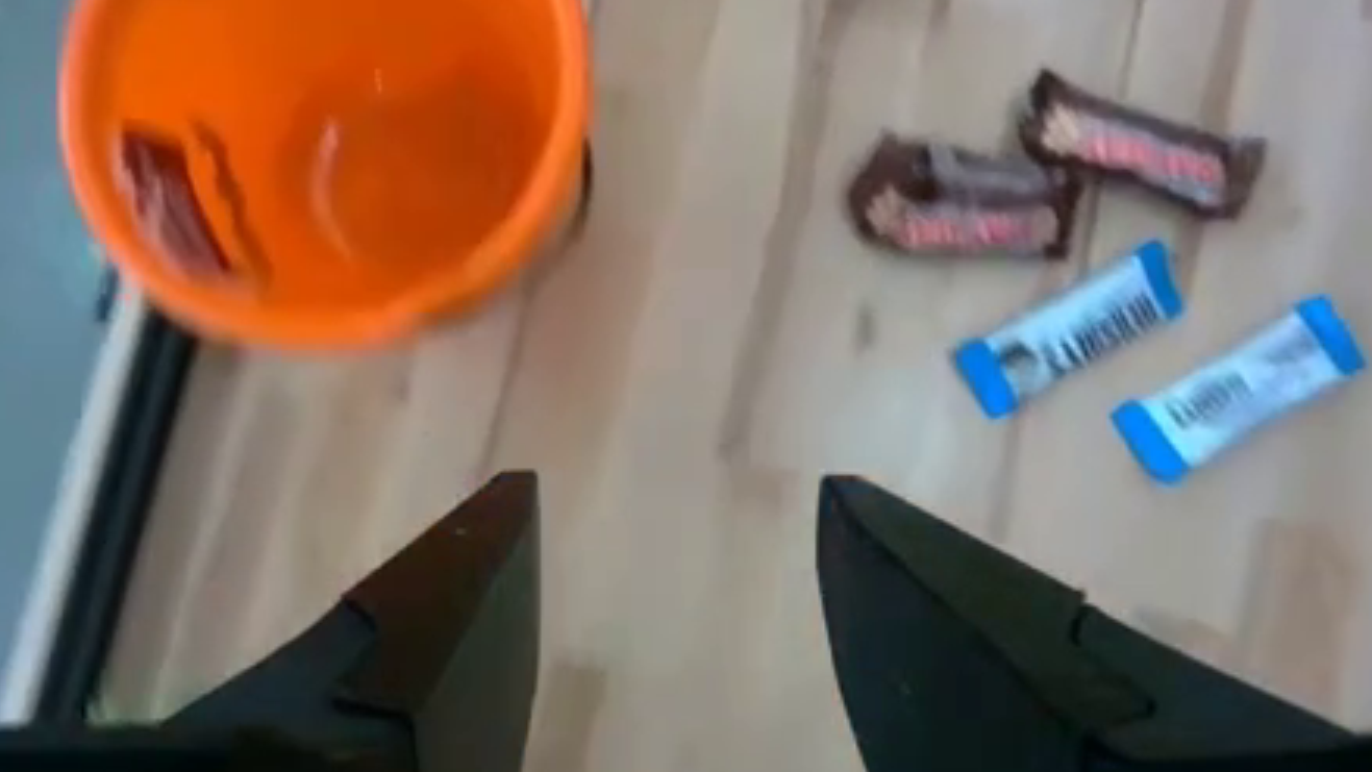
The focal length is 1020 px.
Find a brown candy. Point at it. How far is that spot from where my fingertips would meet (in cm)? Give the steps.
Where the fingertips would meet: at (684, 518), depth ≈ 11.0 cm
Brown candy: at (1092, 132), depth ≈ 40.7 cm
Forward = object depth − fingertip depth = 40.7 − 11.0 = 29.7 cm
Right of the fingertips ≈ 19.3 cm
Down from the fingertips ≈ -10.3 cm
Straight-line distance = √(forward² + right² + down²) = √(29.7² + 19.3² + (-10.3)²) = 36.9 cm
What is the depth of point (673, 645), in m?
0.417
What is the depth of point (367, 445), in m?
0.433
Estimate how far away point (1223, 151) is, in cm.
40.6
